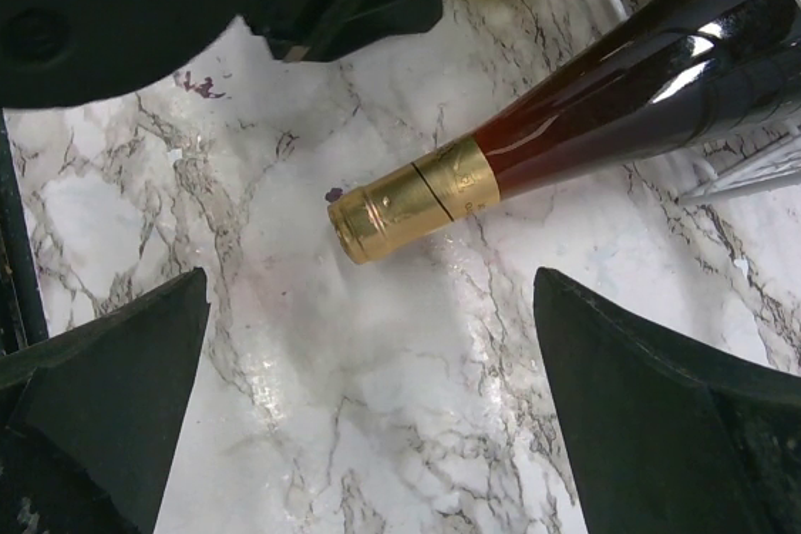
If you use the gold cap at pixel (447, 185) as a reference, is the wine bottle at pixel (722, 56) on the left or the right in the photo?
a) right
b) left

a

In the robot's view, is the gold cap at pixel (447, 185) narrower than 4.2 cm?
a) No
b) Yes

b

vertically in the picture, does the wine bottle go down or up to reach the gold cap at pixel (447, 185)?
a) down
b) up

a

